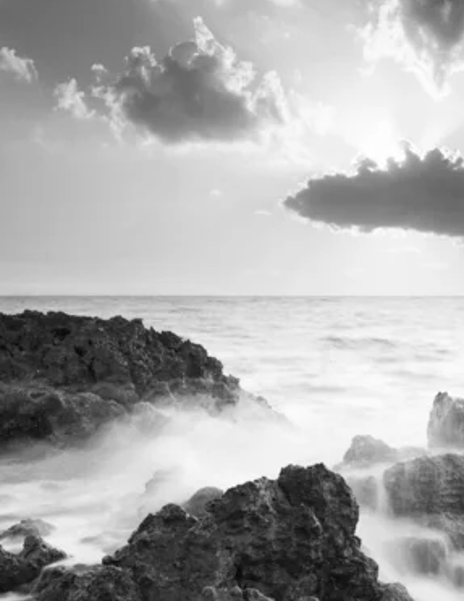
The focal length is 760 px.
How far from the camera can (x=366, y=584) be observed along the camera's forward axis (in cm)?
563

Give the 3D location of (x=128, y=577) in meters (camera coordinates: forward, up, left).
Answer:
(5.42, -1.93, 0.72)

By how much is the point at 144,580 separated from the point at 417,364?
19.3 meters

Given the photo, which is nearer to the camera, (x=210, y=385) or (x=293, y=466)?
(x=293, y=466)

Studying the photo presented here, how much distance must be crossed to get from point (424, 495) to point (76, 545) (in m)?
3.25

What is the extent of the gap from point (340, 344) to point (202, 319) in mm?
24979

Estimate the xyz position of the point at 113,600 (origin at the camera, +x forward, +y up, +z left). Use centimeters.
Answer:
(531, -205, 81)

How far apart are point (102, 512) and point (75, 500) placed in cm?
65

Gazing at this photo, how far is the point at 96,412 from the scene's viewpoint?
10.3 meters

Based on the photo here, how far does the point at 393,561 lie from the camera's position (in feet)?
22.2

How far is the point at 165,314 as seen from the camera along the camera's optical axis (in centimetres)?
6847

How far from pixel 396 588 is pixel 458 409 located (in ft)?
11.5

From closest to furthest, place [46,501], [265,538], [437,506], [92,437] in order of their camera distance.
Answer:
[265,538] < [437,506] < [46,501] < [92,437]

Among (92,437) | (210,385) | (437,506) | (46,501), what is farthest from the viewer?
(210,385)

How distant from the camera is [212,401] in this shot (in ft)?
38.9

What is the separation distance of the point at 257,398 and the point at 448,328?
38.0 metres

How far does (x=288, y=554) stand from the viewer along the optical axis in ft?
18.1

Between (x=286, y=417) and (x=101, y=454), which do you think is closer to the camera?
(x=101, y=454)

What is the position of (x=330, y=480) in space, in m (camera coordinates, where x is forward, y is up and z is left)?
(6.01, -1.40, -0.77)

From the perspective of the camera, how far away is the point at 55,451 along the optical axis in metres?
9.85

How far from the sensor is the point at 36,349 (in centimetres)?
1176

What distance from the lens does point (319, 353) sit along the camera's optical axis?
26974 mm
